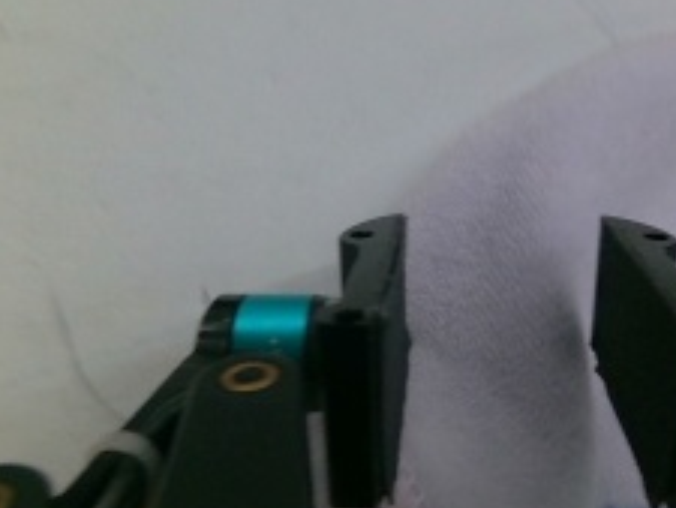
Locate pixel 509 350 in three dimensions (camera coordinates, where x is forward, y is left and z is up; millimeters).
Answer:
(100, -27, -15)

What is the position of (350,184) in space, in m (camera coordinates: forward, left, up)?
(0.135, -0.003, 0.014)

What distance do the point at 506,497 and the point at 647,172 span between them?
0.274ft

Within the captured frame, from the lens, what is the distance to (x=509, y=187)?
0.394 ft

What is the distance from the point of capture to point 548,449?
93mm

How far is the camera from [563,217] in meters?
0.120

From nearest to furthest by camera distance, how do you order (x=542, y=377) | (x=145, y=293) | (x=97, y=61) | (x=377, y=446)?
(x=377, y=446), (x=542, y=377), (x=145, y=293), (x=97, y=61)

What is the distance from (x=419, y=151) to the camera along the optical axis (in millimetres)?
141

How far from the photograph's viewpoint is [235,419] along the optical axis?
65mm

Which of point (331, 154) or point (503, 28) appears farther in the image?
point (503, 28)

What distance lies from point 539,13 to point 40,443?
0.498 ft

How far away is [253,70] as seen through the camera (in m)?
0.150

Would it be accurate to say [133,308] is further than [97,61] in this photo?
No

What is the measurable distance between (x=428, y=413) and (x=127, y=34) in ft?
0.361

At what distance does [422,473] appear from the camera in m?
0.091

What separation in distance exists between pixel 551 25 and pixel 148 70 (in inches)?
4.04

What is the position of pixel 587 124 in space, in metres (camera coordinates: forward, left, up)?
(0.138, -0.055, 0.029)

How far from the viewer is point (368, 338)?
0.072 metres

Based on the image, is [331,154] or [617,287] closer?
[617,287]

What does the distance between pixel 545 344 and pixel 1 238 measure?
0.095 meters

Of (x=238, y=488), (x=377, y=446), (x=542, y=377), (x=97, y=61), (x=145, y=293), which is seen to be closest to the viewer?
(x=238, y=488)

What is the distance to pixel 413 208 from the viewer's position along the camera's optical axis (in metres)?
0.117

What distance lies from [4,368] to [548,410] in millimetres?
85
